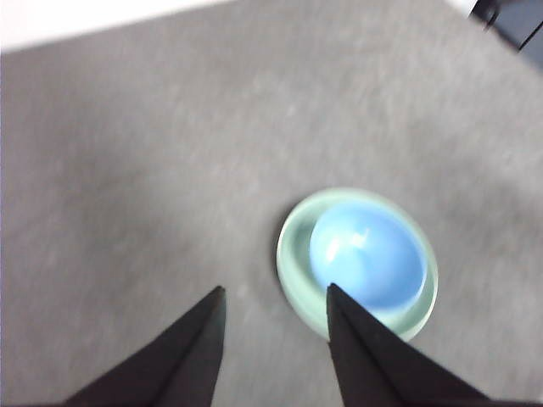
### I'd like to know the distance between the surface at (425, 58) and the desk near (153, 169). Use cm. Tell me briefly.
Approximately 55.8 centimeters.

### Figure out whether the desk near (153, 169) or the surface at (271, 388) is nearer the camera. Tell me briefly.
The surface at (271, 388), I think.

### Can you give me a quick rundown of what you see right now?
I'm looking down at a grey surface with a light blue round dish resting inside a pale green one, right of centre. My two dark gripper fingers reach in from the bottom edge. There is a bright white area at the top left and part of something dark in the top right corner.

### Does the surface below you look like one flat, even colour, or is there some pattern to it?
It is mottled, with faint lighter specks and streaks scattered across the grey.

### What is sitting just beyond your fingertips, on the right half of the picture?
It is a light blue bowl-like dish set inside a wider pale green one.

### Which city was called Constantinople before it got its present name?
Istanbul

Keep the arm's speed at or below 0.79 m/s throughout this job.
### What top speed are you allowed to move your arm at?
I may move my arm at up to 0.79 m/s.

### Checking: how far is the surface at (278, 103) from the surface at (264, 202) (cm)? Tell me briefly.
approx 18.2 centimeters

